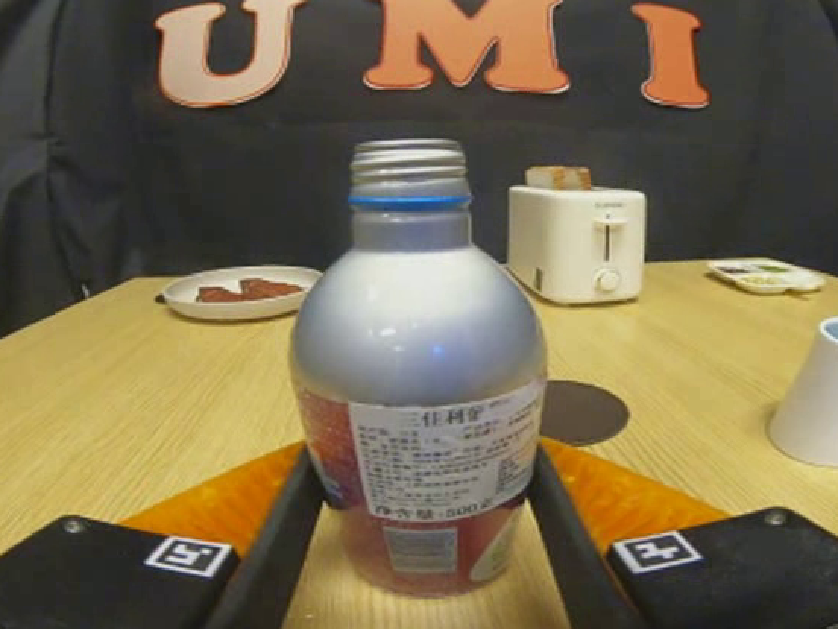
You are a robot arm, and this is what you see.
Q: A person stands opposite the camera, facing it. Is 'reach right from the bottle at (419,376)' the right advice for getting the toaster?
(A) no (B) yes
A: A
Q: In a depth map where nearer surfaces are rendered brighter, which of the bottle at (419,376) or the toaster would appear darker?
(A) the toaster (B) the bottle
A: A
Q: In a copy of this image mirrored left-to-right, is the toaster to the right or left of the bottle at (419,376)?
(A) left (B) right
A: A
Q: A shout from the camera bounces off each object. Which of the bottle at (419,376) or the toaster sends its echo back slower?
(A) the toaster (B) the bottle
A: A
